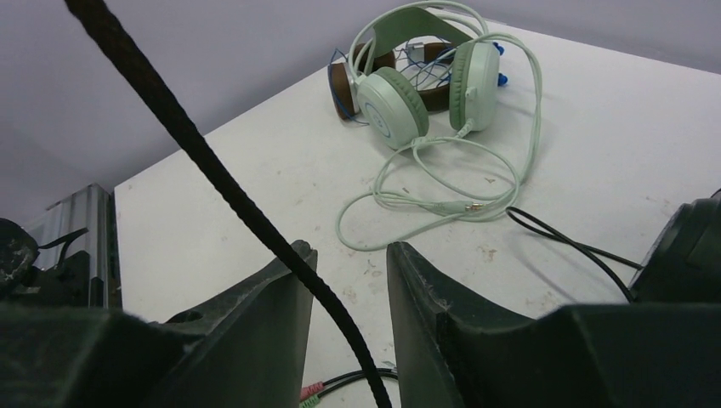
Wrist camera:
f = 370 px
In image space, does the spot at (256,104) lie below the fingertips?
No.

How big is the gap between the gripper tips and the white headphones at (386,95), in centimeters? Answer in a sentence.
The separation between the fingertips and the white headphones at (386,95) measures 29.7 cm.

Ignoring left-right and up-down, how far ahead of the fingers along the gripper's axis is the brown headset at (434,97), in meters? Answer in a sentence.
The gripper's remaining advance to be level with the brown headset at (434,97) is 0.344 m.

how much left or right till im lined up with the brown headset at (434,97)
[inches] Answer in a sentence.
The side-to-side move that centers the gripper on the brown headset at (434,97) is 4.2 in to the right.

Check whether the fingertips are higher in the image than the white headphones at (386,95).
No.

